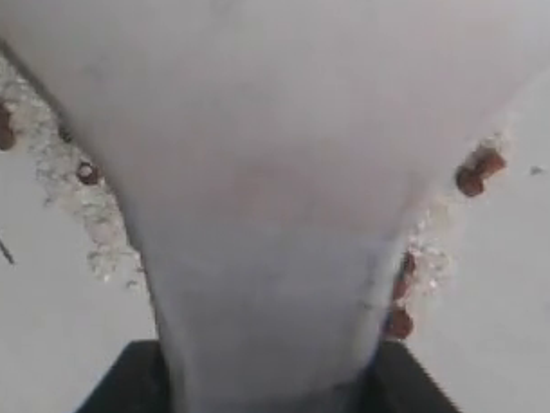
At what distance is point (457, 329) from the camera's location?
0.25 meters

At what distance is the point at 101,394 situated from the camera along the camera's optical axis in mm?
100

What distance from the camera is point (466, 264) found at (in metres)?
0.24

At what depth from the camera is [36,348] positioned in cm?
31.5

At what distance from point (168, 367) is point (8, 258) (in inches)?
8.69

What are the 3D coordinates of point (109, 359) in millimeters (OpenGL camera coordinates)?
(-56, -52, -303)

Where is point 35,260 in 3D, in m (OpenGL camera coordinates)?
(-0.083, -0.019, -0.307)

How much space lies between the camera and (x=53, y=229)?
0.30 metres

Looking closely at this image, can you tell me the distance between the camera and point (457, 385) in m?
0.25

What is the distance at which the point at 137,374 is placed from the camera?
105mm

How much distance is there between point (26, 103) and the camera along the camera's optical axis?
0.29 metres

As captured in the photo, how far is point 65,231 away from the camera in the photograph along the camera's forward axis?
0.30 meters

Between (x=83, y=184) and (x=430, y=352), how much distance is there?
0.12m

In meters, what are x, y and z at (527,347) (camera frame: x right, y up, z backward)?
(0.068, -0.038, -0.243)
